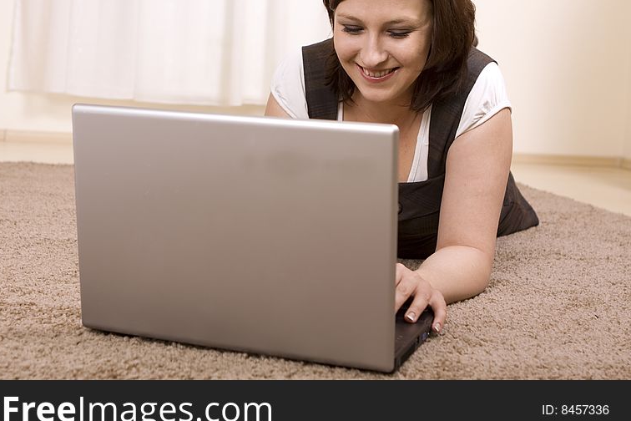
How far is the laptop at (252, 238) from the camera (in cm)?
79.6
